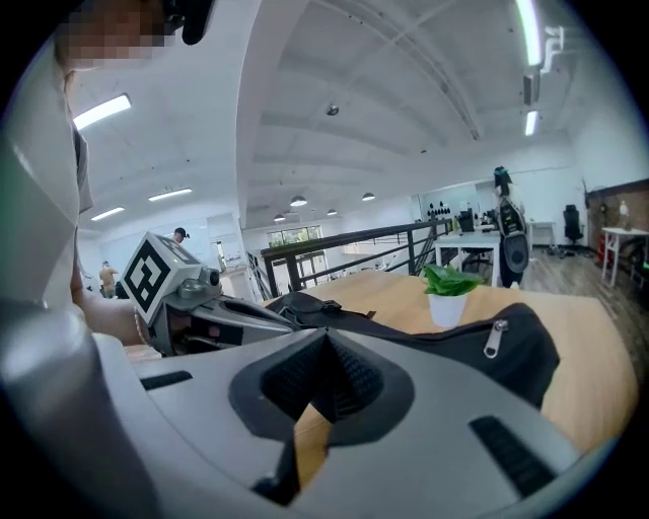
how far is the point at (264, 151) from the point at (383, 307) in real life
458.8 cm.
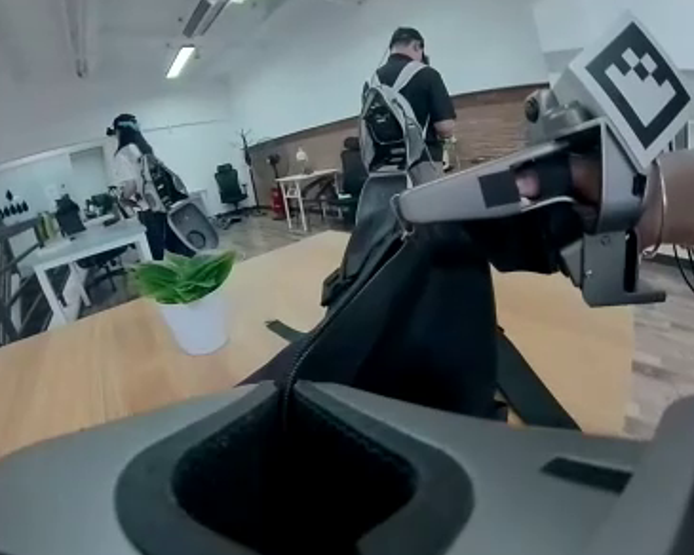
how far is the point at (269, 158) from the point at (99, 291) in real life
322.5 cm.
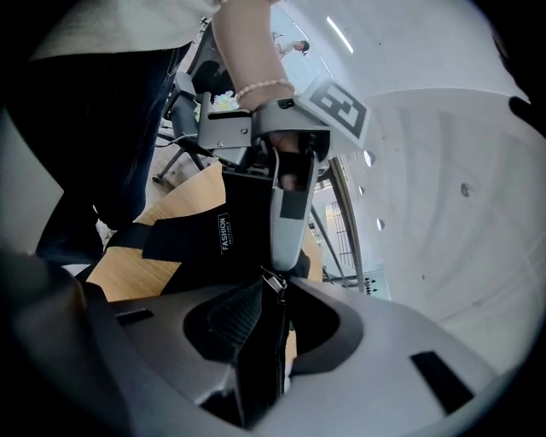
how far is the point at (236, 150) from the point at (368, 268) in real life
736.6 cm.
